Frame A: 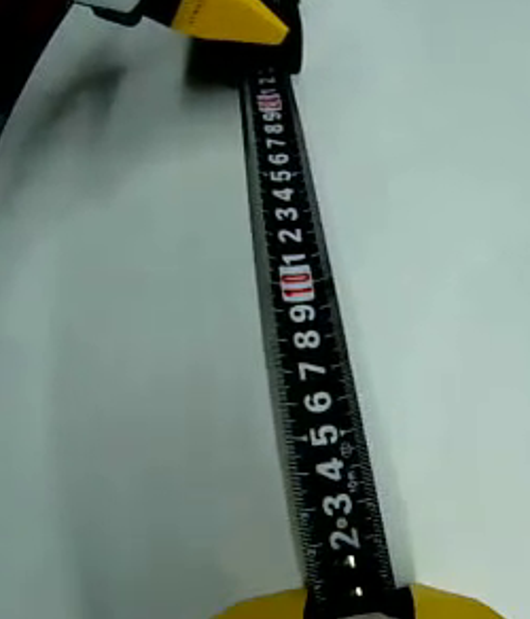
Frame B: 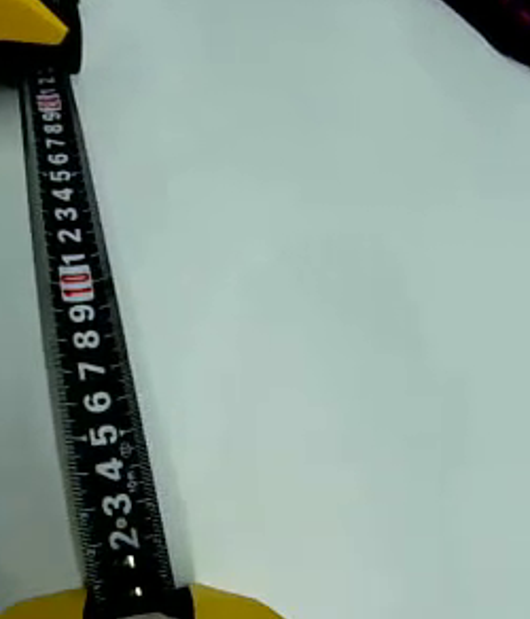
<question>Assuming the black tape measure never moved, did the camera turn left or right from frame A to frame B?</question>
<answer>right</answer>
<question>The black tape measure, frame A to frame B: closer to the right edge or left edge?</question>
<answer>left edge</answer>
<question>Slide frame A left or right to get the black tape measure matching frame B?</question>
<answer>left</answer>
